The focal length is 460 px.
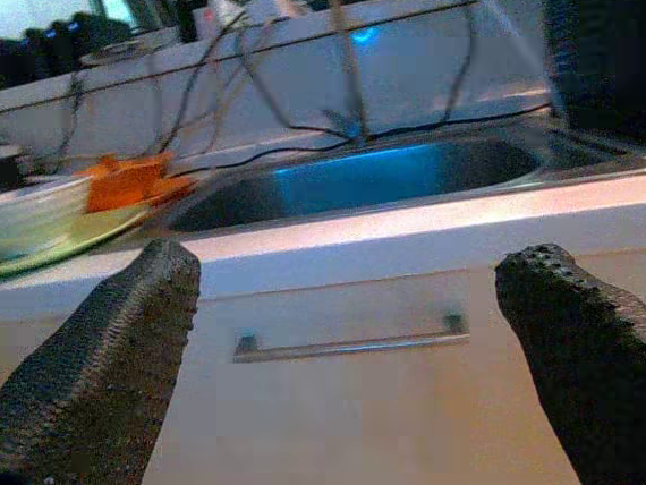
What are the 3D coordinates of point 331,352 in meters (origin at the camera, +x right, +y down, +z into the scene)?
(0.007, 0.093, 0.388)

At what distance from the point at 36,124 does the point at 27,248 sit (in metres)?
0.547

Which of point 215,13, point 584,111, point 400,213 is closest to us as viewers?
point 400,213

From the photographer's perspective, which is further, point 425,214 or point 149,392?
point 425,214

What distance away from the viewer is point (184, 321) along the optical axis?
9.2cm

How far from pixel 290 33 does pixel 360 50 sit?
124 mm

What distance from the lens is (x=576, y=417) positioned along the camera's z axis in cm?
7.8

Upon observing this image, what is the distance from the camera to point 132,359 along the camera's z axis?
7.0 cm

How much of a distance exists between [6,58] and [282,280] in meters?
0.931

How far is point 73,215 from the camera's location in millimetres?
527

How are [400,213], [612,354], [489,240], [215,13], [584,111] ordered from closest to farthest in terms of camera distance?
[612,354] < [489,240] < [400,213] < [584,111] < [215,13]

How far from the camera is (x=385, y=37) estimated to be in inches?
30.06

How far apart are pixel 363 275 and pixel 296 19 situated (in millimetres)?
573

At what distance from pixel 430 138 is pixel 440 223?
421 mm

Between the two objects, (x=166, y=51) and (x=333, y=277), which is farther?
(x=166, y=51)

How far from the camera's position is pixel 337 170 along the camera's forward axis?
0.763m

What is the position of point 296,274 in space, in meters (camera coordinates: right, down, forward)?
(-0.021, 0.026, 0.368)

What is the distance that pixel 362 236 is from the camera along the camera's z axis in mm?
361

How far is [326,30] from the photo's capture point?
75.8cm

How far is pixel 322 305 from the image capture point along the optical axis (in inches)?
14.83

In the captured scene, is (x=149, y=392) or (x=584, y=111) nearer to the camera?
(x=149, y=392)

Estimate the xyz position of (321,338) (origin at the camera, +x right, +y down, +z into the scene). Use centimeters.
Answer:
(-0.1, 8.1, 39.2)

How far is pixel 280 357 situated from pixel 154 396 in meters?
0.329
